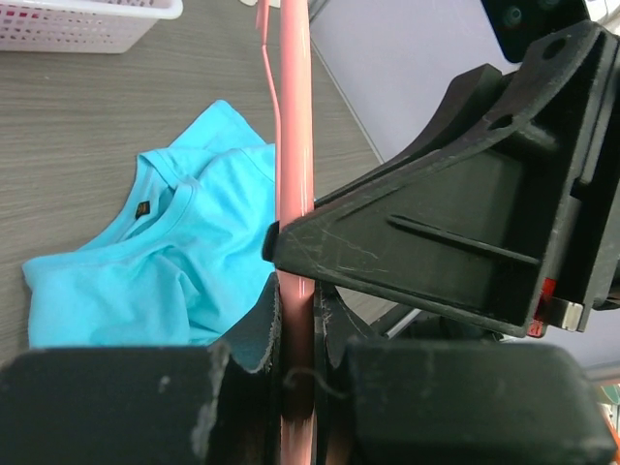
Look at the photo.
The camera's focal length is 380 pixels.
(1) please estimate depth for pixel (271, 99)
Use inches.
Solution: around 27 inches
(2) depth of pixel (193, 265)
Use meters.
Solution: around 0.38 meters
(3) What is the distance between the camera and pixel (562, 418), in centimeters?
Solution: around 3 centimeters
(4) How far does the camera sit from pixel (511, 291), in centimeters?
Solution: around 12 centimeters
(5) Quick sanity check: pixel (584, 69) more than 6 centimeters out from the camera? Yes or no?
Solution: yes
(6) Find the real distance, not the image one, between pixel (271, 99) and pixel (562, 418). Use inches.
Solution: around 28 inches
